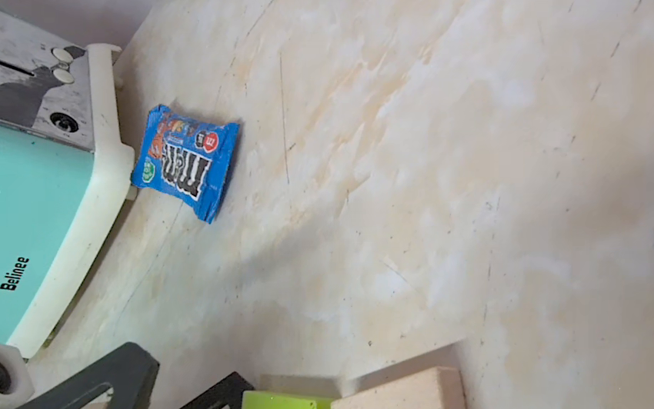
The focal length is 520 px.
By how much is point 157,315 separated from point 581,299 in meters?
0.32

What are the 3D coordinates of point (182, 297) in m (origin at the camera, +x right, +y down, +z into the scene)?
(-0.098, 0.063, 0.379)

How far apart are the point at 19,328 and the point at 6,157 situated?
0.19 metres

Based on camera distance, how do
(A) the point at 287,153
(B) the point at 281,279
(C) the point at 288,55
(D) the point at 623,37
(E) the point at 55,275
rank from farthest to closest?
1. (E) the point at 55,275
2. (C) the point at 288,55
3. (A) the point at 287,153
4. (B) the point at 281,279
5. (D) the point at 623,37

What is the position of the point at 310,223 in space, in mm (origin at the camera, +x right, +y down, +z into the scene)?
(-7, 11, 285)

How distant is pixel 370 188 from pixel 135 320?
263mm

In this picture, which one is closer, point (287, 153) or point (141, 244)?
point (287, 153)

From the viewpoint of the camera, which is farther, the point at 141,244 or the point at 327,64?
the point at 141,244

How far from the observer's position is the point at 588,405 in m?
0.15

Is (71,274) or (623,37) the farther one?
(71,274)

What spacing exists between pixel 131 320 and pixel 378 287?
276 mm

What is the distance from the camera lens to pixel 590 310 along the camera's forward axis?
156 mm

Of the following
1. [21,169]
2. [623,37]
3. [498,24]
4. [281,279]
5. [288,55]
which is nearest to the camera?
[623,37]

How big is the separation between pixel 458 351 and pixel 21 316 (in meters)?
0.48

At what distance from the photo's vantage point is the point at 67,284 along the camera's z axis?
0.51 metres

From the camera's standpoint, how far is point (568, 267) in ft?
0.55

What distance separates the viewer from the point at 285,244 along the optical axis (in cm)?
29.8

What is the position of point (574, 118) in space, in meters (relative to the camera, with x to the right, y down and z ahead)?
(0.089, -0.028, 0.179)

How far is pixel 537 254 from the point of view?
17.6 cm

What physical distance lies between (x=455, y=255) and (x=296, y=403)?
98 millimetres

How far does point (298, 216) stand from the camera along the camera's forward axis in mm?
296

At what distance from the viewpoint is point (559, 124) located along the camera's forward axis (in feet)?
0.60

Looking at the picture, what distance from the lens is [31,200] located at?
45.2 centimetres
